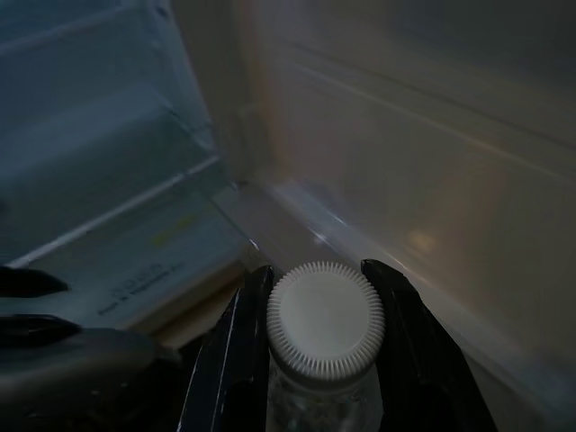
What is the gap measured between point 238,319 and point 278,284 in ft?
0.042

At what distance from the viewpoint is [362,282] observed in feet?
0.285

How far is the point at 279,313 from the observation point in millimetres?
83

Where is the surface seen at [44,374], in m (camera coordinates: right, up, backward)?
(-0.222, -0.149, -0.329)

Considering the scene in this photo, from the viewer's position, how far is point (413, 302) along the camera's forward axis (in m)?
0.084

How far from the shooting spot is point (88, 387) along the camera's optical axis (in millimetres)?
366

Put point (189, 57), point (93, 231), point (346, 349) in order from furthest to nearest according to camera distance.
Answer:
point (93, 231), point (189, 57), point (346, 349)

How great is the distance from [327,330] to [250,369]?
1.9cm

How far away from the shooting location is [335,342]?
79 millimetres

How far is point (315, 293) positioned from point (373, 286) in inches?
0.70

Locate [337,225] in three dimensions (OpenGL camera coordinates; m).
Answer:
(0.041, -0.012, -0.315)

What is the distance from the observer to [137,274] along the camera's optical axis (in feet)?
1.813

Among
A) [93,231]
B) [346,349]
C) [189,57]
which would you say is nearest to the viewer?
[346,349]

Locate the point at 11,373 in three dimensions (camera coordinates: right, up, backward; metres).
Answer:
(-0.238, -0.139, -0.311)

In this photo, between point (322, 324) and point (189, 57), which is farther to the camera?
point (189, 57)

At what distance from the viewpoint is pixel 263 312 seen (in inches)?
3.36

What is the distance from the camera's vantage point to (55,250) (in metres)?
0.464

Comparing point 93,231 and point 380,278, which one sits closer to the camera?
point 380,278

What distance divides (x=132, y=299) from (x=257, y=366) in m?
0.560

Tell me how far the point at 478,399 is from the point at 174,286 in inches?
23.01

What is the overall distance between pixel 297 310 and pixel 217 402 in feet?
0.086

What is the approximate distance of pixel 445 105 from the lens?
0.173 m

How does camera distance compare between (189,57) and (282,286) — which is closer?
(282,286)
